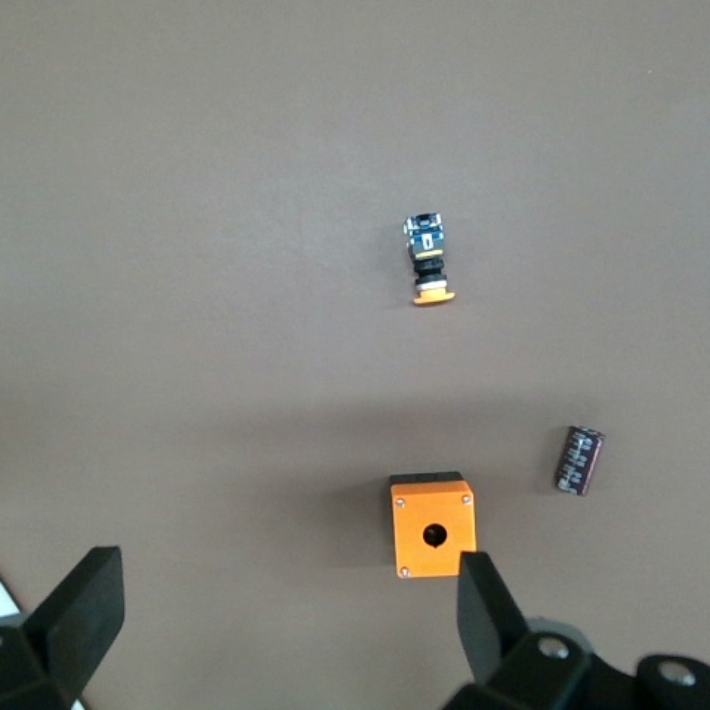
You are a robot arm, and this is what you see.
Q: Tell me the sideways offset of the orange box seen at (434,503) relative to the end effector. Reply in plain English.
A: Seen from the wrist camera, the orange box seen at (434,503) is offset from the fingertips by 10.3 cm right.
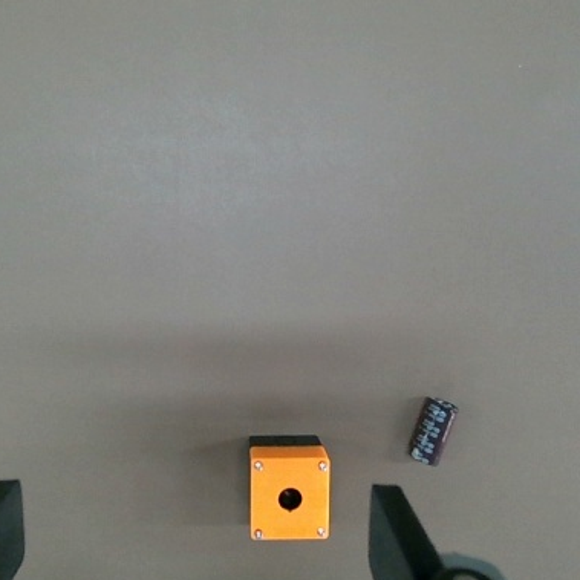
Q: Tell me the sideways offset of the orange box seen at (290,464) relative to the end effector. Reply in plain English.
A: Seen from the wrist camera, the orange box seen at (290,464) is offset from the fingertips by 5.8 cm right.
